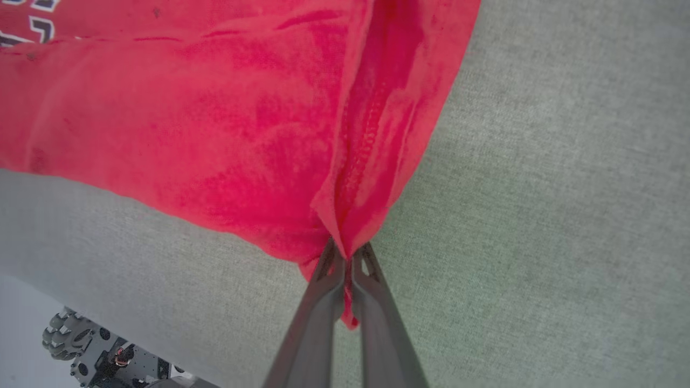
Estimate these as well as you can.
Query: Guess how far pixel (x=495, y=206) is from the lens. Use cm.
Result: 11.7
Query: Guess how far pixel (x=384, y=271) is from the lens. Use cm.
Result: 12.8
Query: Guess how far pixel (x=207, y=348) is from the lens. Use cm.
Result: 16.5
